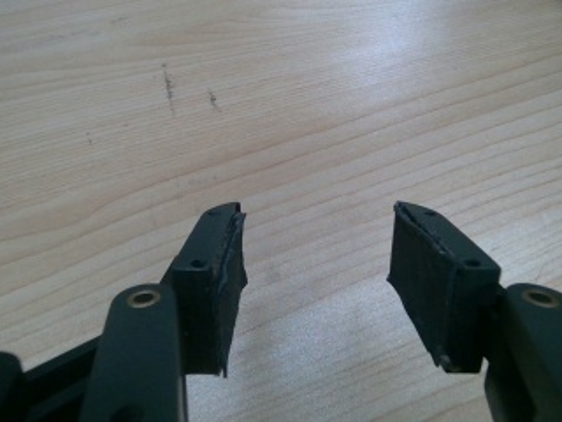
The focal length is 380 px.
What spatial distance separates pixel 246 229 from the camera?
157 mm

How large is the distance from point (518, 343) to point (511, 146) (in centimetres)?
13.9

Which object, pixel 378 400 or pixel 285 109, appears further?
pixel 285 109

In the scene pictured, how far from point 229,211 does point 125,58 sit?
16.5cm

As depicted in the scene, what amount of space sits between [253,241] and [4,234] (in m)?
0.107

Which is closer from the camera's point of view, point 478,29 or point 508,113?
point 508,113

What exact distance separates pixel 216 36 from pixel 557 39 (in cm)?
19.2

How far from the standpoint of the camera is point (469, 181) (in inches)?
6.48

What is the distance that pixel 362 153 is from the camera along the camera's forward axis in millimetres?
175

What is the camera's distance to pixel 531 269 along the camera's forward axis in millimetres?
143

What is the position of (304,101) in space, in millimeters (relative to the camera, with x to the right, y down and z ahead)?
(12, -56, 194)

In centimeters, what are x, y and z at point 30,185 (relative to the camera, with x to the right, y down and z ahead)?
(-11.5, -1.2, 17.4)

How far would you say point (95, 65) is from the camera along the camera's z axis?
21.6 centimetres

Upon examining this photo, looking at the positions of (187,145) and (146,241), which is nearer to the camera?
(146,241)

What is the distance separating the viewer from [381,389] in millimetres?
124

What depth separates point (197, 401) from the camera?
4.89 inches

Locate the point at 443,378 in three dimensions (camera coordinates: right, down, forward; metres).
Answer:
(0.053, 0.055, 0.125)

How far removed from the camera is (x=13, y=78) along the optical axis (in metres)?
0.214

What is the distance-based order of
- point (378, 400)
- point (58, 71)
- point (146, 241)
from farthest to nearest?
point (58, 71)
point (146, 241)
point (378, 400)

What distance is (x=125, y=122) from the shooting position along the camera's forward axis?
191 millimetres

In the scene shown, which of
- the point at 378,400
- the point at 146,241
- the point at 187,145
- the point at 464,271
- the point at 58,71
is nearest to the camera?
the point at 464,271

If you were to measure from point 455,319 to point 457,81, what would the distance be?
0.161 m

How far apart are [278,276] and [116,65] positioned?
0.518 ft
